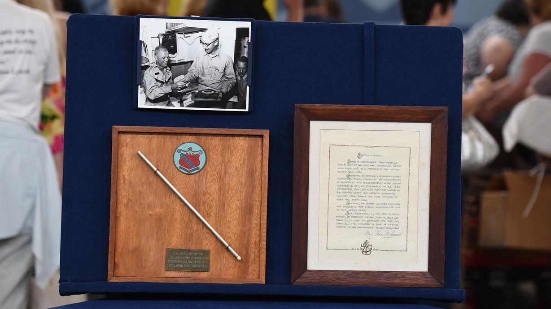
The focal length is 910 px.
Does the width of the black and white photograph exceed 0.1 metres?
Yes.
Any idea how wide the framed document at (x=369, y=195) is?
0.35 metres.
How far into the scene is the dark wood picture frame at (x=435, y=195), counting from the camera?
2.08 metres.
